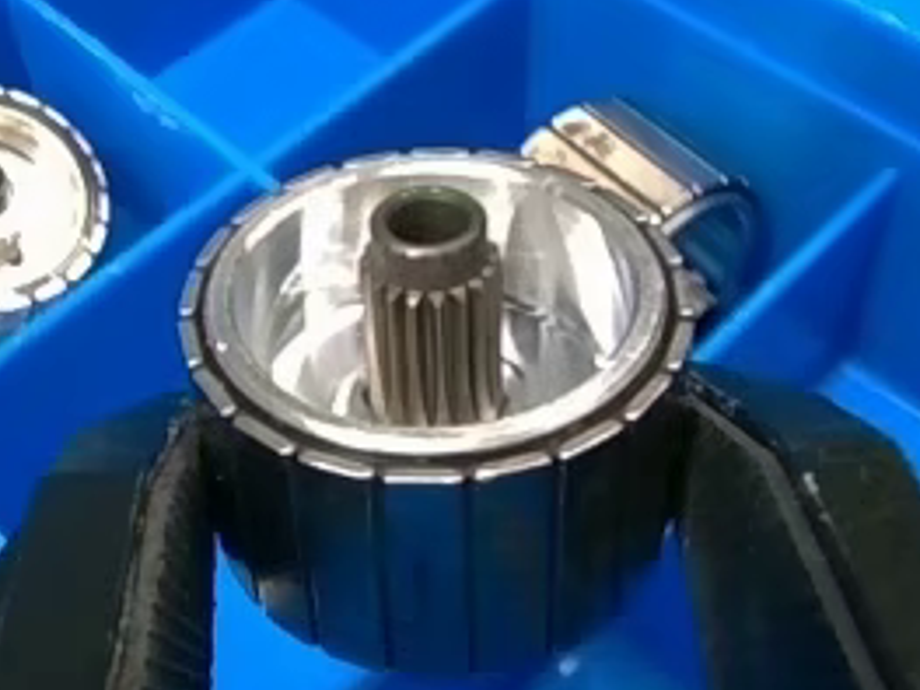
0.61 inches: is the roller seen at (x=432, y=408) wider than that?
Answer:
yes
How far away does the roller seen at (x=432, y=408) sit from the point where this was shot?
Answer:
3.7 inches
